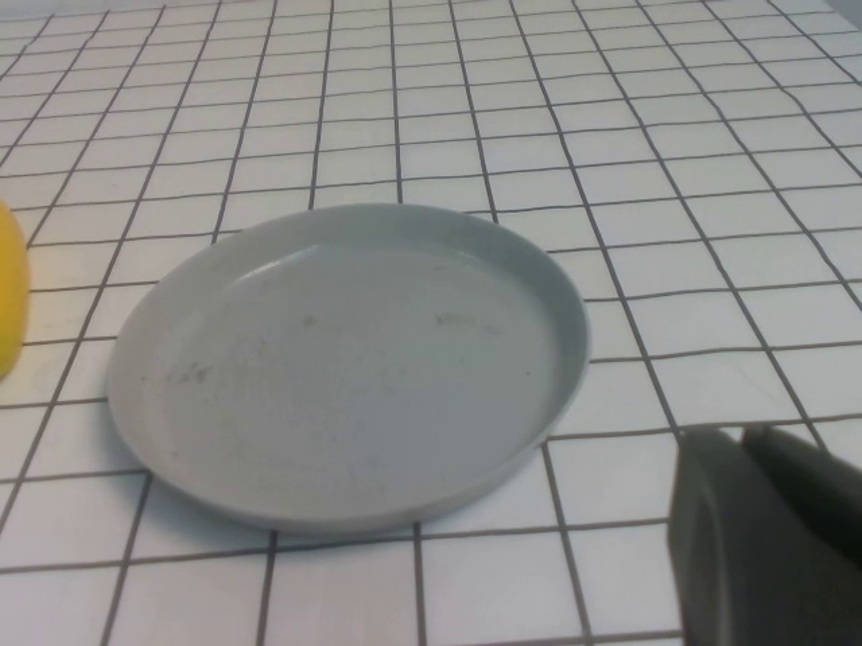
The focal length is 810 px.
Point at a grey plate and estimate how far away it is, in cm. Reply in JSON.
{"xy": [345, 369], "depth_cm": 33.3}
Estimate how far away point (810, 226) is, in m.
0.396
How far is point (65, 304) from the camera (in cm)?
38.0
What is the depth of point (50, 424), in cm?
32.0
